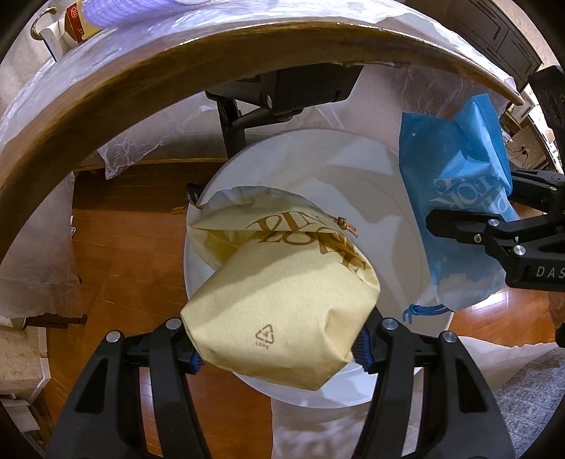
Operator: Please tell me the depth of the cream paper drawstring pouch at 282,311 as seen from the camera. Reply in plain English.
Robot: Relative to the camera, the cream paper drawstring pouch at 282,311 sits at a depth of 6.5 centimeters.
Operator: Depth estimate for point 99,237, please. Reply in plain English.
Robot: Relative to the camera, point 99,237 sits at a depth of 78.3 centimeters.
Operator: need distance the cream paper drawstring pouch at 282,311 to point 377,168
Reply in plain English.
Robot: The direct distance between the cream paper drawstring pouch at 282,311 and point 377,168 works out to 20.1 centimeters.
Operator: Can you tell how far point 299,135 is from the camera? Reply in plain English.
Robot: The scene depth at point 299,135 is 18.5 centimeters.
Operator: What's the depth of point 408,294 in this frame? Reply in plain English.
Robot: Seen from the camera, point 408,294 lies at a depth of 20.7 centimeters.
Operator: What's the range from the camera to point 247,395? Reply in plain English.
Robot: The scene depth at point 247,395 is 64.5 centimeters.
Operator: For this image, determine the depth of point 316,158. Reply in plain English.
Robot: The estimated depth of point 316,158 from the camera is 20.8 centimeters.
